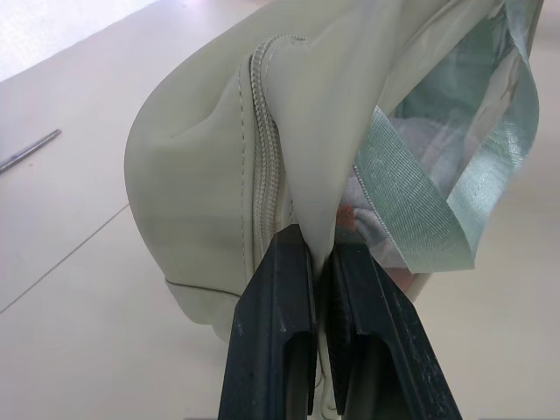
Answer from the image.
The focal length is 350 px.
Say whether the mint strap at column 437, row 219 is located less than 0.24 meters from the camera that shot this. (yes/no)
Yes
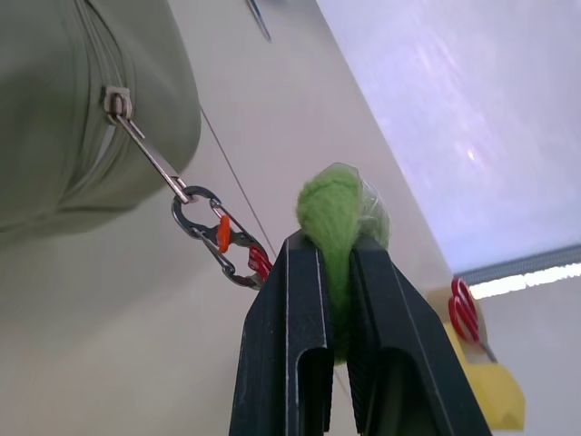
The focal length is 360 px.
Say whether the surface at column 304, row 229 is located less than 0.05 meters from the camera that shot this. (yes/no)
No
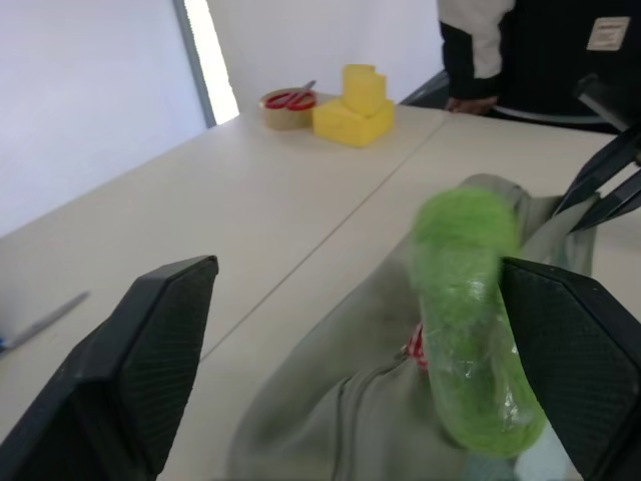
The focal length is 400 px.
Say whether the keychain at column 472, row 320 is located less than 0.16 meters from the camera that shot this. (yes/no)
Yes
